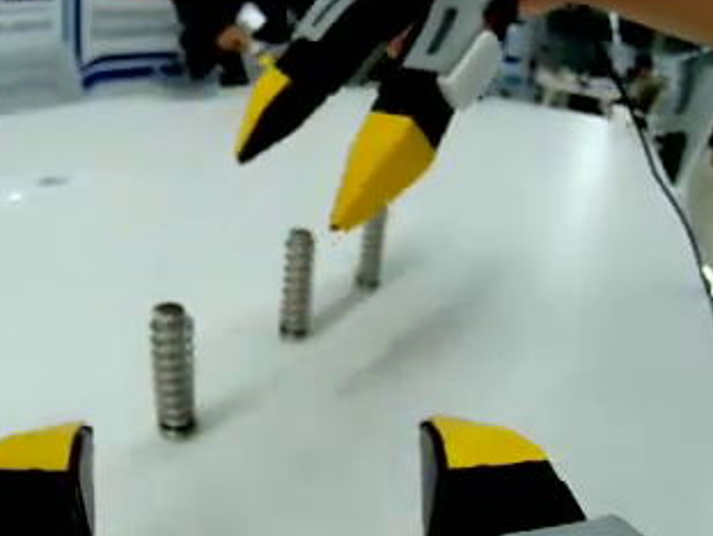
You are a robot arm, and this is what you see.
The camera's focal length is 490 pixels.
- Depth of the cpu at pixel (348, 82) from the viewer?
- Not found.
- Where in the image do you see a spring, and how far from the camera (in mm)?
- (173, 367), 168 mm
